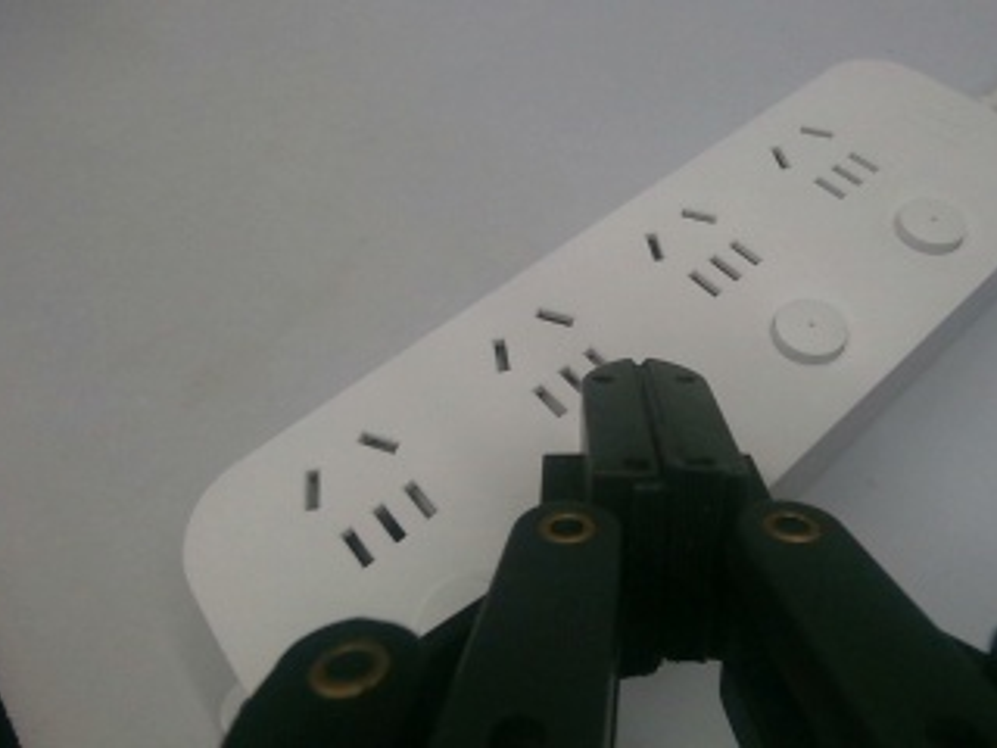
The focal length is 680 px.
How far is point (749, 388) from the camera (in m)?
0.128
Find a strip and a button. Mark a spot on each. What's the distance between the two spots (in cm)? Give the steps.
Strip: pixel (609, 282), depth ≈ 14.2 cm
Button: pixel (811, 331), depth ≈ 13.2 cm
Gap in the image plane ≈ 4.0 cm
Depth gap = 14.2 - 13.2 = 1.0 cm
Distance = sqrt(gap in the image plane^2 + depth gap^2) = sqrt(4.0^2 + 1.0^2) = 4.1 cm
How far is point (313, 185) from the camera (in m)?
0.201
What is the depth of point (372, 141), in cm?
21.1
